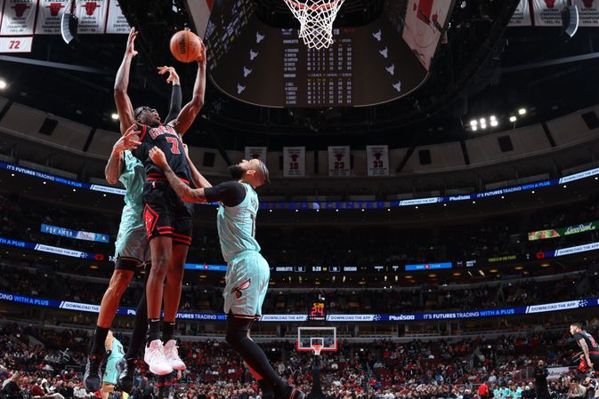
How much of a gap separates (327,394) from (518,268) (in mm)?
16544

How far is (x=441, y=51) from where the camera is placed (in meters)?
18.8

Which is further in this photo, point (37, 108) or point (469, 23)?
point (37, 108)

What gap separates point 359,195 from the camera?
35.0 metres

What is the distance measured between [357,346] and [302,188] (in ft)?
33.6

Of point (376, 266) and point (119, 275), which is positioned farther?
point (376, 266)

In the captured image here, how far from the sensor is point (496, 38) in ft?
54.5

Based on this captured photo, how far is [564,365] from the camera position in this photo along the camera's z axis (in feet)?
83.7

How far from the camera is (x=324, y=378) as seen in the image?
2949cm

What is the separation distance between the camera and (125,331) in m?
31.9

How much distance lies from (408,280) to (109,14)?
2521 centimetres

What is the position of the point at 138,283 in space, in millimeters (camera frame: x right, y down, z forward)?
(-9788, 5141, 33651)

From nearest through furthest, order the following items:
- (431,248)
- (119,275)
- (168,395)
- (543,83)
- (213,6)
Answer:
(119,275)
(213,6)
(168,395)
(543,83)
(431,248)

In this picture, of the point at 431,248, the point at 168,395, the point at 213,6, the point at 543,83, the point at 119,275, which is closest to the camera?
the point at 119,275

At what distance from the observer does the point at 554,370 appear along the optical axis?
25.0 m

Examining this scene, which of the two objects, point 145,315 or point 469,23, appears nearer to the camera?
point 145,315

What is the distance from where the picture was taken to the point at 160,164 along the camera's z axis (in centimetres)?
441

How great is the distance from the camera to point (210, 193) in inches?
172

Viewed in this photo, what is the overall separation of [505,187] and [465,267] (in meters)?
5.15

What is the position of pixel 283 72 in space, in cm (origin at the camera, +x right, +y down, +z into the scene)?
(-55, -438, 1905)

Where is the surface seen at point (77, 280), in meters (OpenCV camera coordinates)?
(-13.14, 4.81, 32.88)

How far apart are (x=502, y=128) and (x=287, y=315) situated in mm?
16366

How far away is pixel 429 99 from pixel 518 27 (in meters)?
3.94
